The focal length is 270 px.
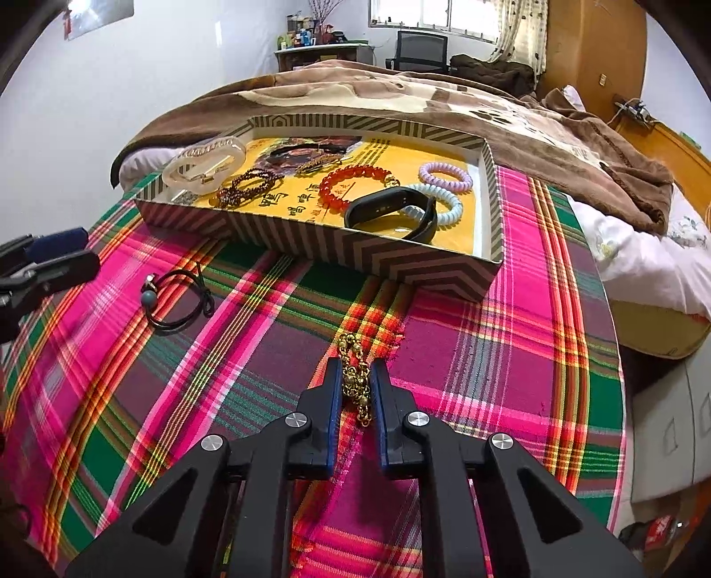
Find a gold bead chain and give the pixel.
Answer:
(356, 378)

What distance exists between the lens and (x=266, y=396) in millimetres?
124

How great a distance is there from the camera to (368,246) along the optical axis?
0.148 meters

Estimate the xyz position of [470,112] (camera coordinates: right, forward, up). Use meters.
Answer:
(0.367, 0.652, 0.581)

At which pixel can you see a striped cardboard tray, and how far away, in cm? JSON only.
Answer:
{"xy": [356, 262], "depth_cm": 16.4}

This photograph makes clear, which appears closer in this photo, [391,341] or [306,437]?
[306,437]

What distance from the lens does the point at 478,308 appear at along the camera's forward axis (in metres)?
0.154

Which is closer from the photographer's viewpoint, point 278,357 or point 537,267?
point 278,357

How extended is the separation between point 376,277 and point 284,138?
0.289m

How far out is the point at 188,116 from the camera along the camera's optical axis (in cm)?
50.8

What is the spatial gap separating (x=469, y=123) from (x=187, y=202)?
25.45 inches

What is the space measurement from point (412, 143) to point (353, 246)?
0.226m

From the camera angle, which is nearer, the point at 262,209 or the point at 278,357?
the point at 278,357

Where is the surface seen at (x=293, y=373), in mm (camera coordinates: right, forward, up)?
(-30, 132, -38)

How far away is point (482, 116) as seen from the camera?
634 mm

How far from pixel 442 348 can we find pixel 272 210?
0.168m

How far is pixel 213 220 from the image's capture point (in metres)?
0.175

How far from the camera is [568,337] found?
0.138 meters

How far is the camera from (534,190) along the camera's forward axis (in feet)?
0.822
